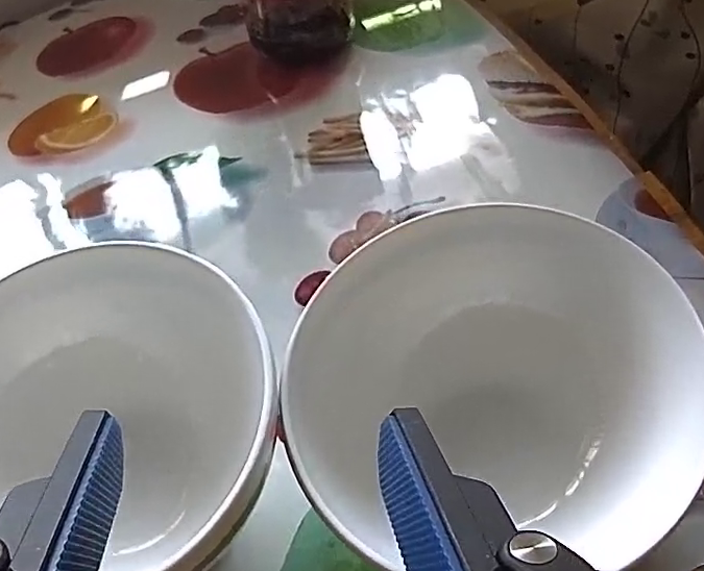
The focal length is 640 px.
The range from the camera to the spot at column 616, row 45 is 424 mm.
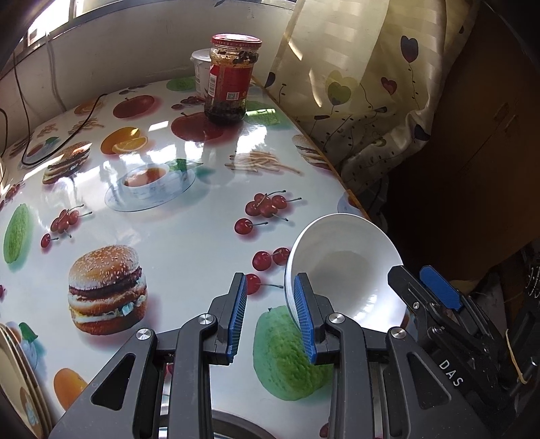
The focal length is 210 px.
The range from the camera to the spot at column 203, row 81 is 267 mm.
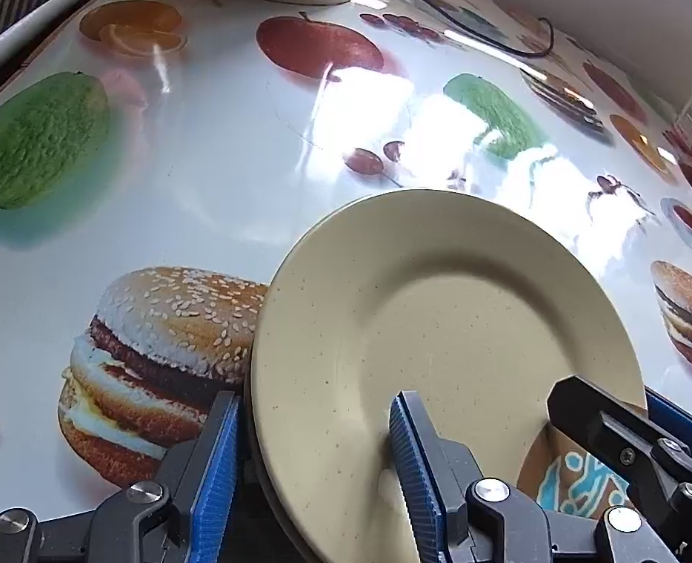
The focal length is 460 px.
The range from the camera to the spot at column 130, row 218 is 159 mm.
